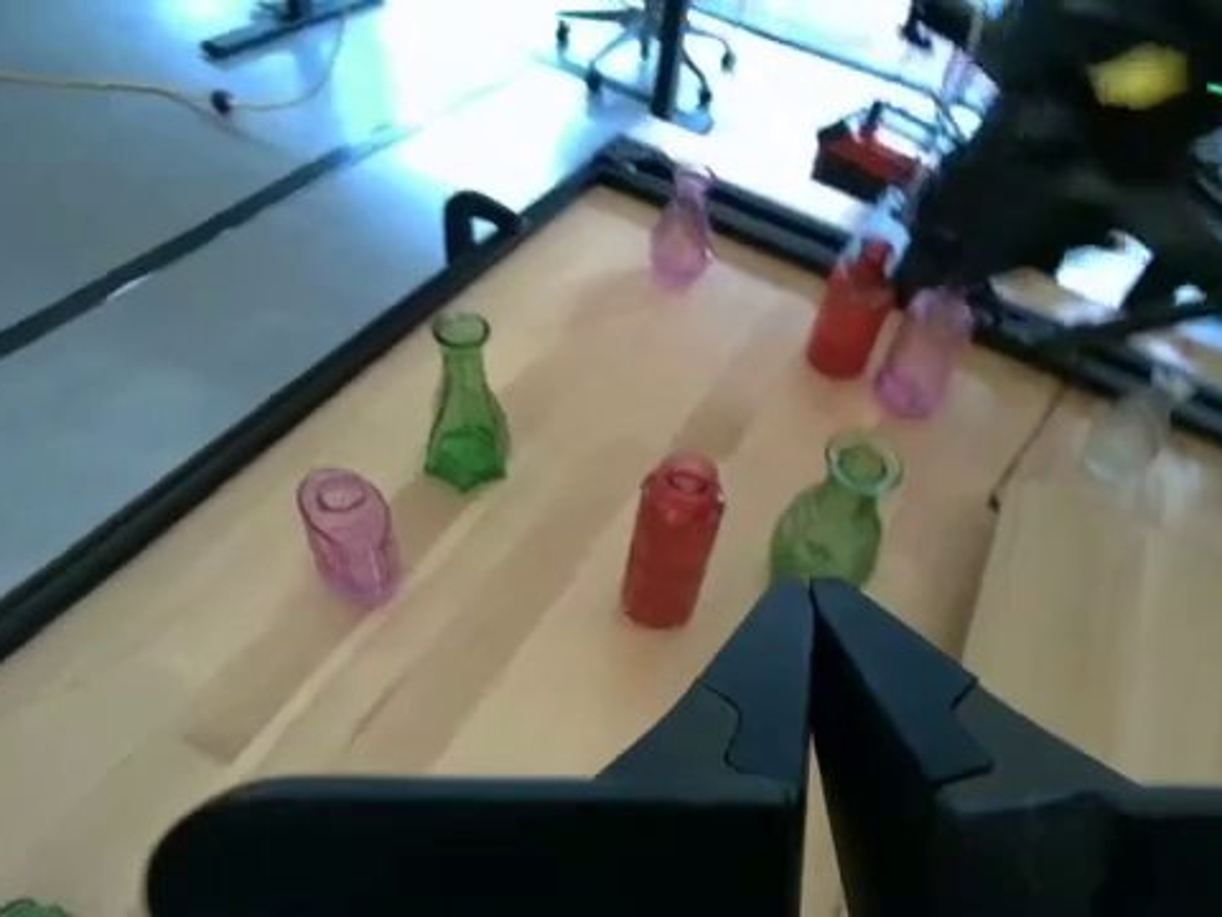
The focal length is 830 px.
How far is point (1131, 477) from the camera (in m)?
0.732
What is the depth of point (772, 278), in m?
0.847
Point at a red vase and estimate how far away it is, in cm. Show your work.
Pixel: (681, 495)
Edge pixels: (635, 533), (712, 549)
Size in the image = sqrt((712 - 635)**2 + (549 - 533)**2) = 79 px
Actual size ~ 4.7 cm
Depth = focal length * actual size / size in the image = 830 * 4.7 / 79 = 49.4 cm
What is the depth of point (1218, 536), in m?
0.722
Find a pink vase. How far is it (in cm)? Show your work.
Pixel: (935, 327)
Edge pixels: (895, 338), (954, 364)
Size in the image = sqrt((954 - 895)**2 + (364 - 338)**2) = 64 px
Actual size ~ 5.5 cm
Depth = focal length * actual size / size in the image = 830 * 5.5 / 64 = 71.3 cm
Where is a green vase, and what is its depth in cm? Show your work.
Pixel: (828, 531)
Edge pixels: (795, 500), (881, 524)
Size in the image = sqrt((881 - 795)**2 + (524 - 500)**2) = 89 px
Actual size ~ 5.8 cm
Depth = focal length * actual size / size in the image = 830 * 5.8 / 89 = 54.1 cm
